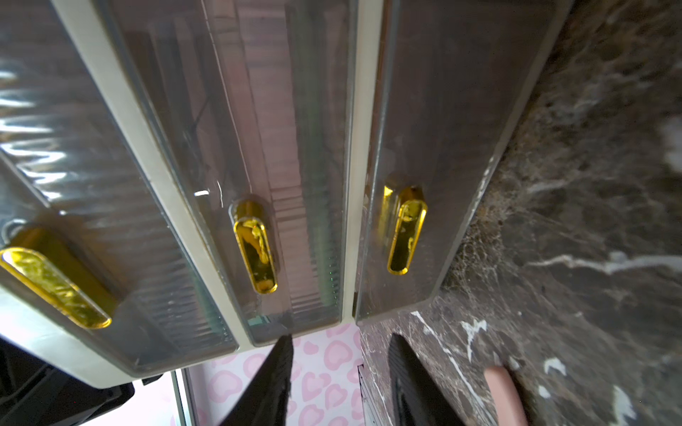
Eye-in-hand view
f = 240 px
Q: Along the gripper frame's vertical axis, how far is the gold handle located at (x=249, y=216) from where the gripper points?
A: Up by 0.044 m
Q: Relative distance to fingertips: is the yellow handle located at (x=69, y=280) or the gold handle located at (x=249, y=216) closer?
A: The gold handle
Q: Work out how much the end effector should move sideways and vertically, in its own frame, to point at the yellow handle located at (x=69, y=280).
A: Left by 0.105 m, up by 0.025 m
